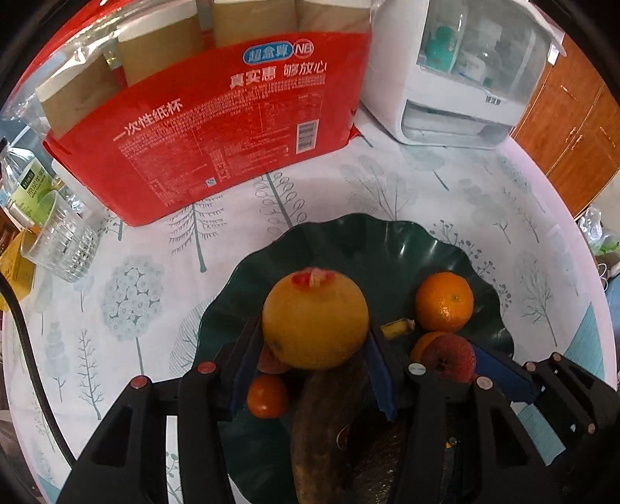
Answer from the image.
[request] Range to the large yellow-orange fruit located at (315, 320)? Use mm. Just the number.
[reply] 94
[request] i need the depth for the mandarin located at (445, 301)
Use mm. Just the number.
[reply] 140
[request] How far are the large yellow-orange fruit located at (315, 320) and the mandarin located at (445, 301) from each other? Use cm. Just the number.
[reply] 10.1
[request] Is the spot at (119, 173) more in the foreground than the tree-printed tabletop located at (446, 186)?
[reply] Yes.
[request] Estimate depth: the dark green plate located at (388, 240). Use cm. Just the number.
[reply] 18.0
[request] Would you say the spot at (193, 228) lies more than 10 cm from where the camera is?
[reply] Yes.
